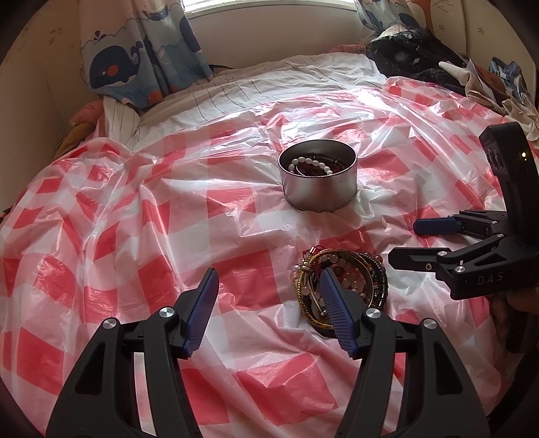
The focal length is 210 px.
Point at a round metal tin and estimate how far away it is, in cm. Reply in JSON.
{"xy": [316, 182], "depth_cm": 21.2}
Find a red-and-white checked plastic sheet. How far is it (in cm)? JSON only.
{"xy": [134, 236], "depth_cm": 22.2}
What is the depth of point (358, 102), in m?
0.421
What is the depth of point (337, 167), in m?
0.267
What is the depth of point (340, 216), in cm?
22.4
